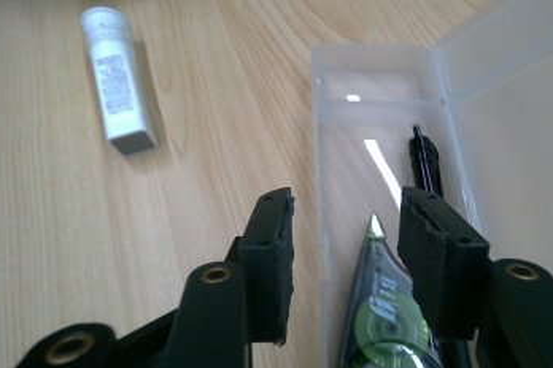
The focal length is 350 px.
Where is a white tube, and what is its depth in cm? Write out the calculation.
Position in the image: (129, 132)
Endpoints: (98, 84), (136, 75)
Apparent size = sqrt((136 - 98)**2 + (84 - 75)**2) = 39 px
Real size ~ 2.0 cm
Distance from the camera = focal length * real size / apparent size = 350 * 2.0 / 39 = 17.9 cm
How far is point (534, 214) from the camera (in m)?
0.184
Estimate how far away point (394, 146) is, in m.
0.197
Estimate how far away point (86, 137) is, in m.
0.190
